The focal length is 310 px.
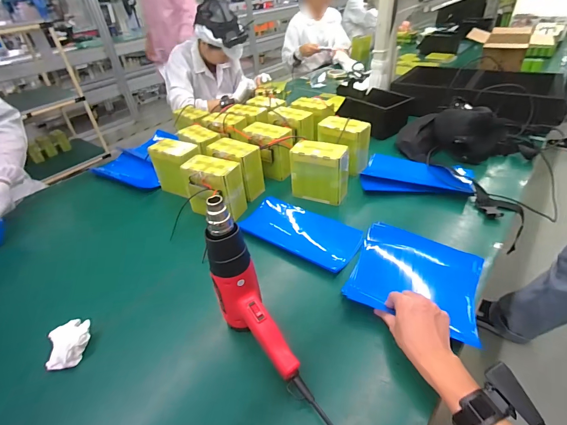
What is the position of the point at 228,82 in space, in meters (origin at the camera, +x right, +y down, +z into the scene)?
(-0.287, -0.678, 1.625)

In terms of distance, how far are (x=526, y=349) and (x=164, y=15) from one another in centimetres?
249.4

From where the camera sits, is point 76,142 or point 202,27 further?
point 76,142

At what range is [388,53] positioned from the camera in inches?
48.40

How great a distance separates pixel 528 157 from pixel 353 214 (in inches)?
21.35

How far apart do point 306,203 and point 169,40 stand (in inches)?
72.21

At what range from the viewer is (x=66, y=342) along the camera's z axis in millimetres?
543

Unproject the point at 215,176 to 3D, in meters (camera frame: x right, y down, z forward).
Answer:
(-0.161, -0.085, 0.743)

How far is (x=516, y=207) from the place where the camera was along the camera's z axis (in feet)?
2.551

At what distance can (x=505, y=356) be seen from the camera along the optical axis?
1.185 metres

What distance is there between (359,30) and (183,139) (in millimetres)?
2031

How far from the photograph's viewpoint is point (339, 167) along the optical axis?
2.532ft

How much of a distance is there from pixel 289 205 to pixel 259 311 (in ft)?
1.361

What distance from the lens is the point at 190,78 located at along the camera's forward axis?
4.632ft

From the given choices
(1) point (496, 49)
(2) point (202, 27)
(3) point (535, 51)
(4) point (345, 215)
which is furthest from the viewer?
(3) point (535, 51)

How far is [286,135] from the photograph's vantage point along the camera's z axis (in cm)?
91.1

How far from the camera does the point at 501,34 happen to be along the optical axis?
1651 millimetres

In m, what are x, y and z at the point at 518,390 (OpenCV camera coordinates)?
(0.289, 0.220, 0.385)

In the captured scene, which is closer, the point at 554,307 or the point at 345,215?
the point at 345,215

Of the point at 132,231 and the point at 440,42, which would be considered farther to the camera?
the point at 440,42

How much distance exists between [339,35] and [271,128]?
1.505m

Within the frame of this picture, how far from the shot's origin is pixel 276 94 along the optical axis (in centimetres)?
140.3

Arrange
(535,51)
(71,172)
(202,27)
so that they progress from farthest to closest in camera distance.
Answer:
1. (71,172)
2. (535,51)
3. (202,27)
